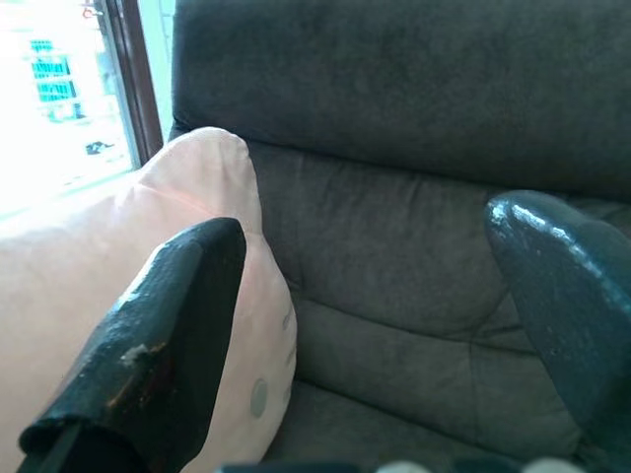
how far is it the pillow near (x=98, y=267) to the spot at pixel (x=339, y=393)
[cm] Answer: ~36.0 cm.
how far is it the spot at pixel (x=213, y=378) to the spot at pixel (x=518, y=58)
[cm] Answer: ~42.9 cm.
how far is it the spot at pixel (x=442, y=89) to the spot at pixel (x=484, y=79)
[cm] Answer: ~4.2 cm.
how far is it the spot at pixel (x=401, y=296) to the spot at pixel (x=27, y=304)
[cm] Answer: ~36.5 cm.
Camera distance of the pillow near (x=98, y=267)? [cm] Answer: ~27.5 cm.
